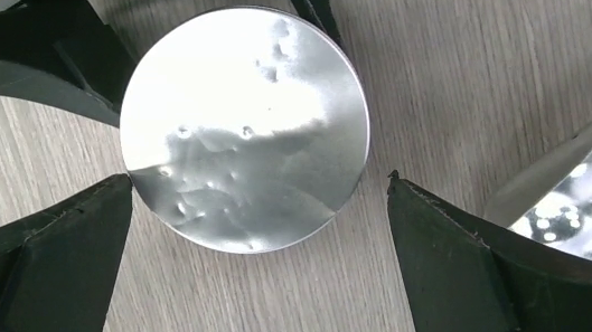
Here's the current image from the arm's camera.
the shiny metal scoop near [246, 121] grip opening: 81 millimetres
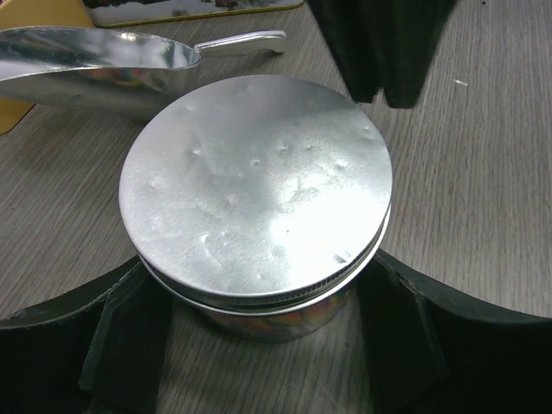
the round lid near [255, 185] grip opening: 76 millimetres
